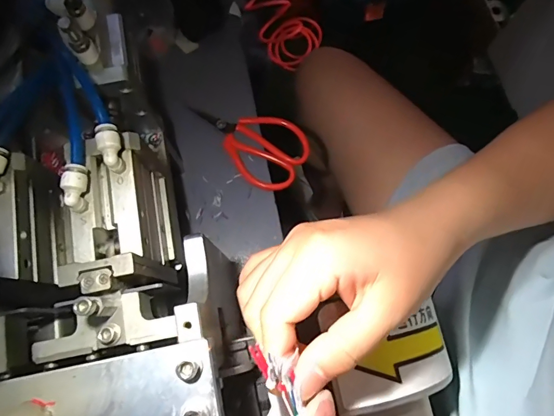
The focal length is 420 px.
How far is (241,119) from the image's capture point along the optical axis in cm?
43.3

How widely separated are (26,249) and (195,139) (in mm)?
213

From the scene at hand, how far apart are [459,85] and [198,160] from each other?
1025mm

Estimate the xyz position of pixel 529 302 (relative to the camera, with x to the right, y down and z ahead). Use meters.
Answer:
(0.177, 0.066, 0.291)

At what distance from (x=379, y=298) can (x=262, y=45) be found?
0.96 meters

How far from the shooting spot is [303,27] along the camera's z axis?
1094 millimetres

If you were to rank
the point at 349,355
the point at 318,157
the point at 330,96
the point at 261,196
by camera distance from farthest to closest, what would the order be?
the point at 318,157, the point at 330,96, the point at 261,196, the point at 349,355

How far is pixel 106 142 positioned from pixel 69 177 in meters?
0.03

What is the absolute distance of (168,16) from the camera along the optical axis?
1.440ft

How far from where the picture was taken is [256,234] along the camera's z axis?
0.41 m

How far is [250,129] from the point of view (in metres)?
0.43

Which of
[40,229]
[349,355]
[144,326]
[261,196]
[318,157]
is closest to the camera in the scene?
[349,355]

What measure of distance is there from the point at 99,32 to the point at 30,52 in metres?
0.07

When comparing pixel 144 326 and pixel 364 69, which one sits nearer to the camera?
pixel 144 326

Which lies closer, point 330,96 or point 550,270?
point 550,270

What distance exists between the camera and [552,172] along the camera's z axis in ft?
0.89

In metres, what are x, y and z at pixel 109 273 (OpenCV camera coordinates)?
(-0.088, 0.034, 0.219)

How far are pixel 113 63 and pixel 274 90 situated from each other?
0.86 metres

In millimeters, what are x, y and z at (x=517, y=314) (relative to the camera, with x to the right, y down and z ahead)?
(170, 76, 295)

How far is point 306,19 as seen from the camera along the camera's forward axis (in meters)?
1.17

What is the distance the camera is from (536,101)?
0.94 meters

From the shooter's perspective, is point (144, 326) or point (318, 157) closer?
point (144, 326)

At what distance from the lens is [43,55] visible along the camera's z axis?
317 mm
